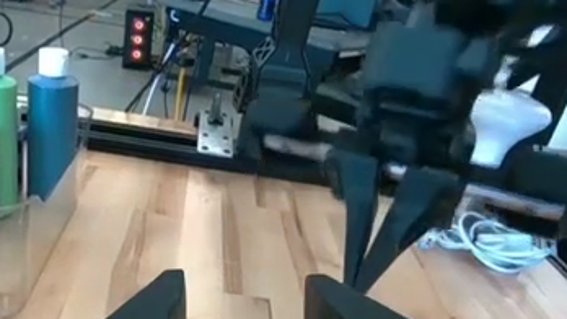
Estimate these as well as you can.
Guess how far the spot at pixel (367, 12) is from the lens. (in mm) 1259
I'm wondering how far the spot at pixel (504, 210) is from the spot at pixel (12, 235). (in mm) 325
nearer the camera? the spot at pixel (12, 235) or the spot at pixel (510, 266) spot at pixel (12, 235)
